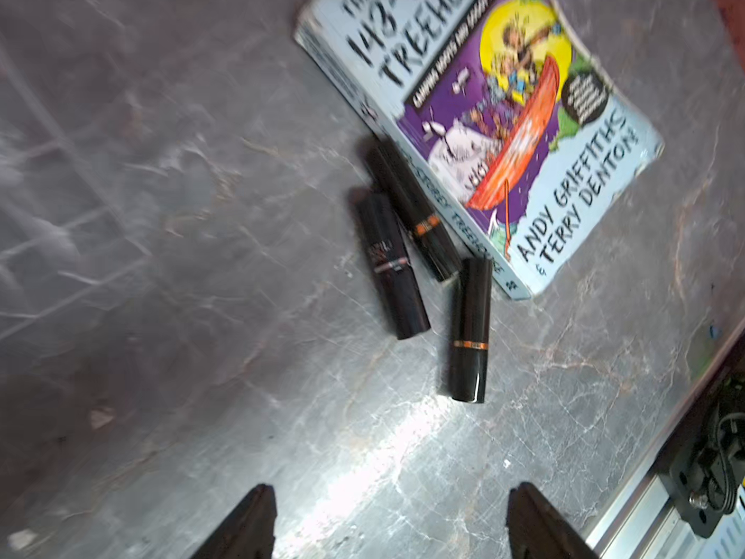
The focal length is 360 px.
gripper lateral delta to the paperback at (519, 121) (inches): 3 to the right
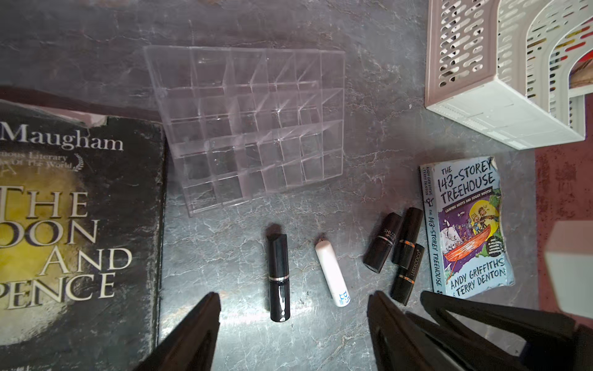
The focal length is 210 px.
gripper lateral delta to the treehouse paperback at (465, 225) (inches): 10 to the right
